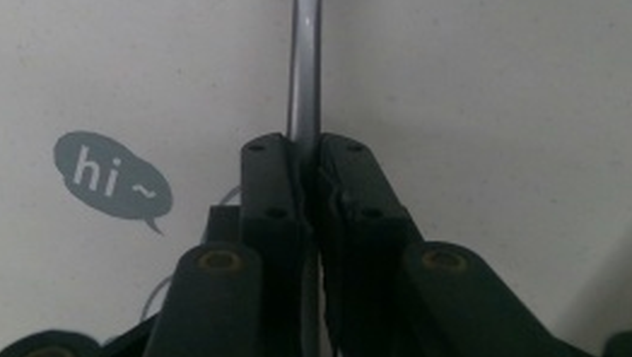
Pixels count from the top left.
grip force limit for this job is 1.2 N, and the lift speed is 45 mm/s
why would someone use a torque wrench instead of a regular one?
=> it lets you tighten a bolt to a set torque so you don't over- or under-tighten it.
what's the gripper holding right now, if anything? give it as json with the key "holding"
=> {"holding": "thin shiny metal rod or handle"}
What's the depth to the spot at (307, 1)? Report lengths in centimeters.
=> 8.9 centimetres
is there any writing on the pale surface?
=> yes, it says "hi ~"
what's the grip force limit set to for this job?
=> 1.2 N
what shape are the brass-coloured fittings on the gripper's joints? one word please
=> round
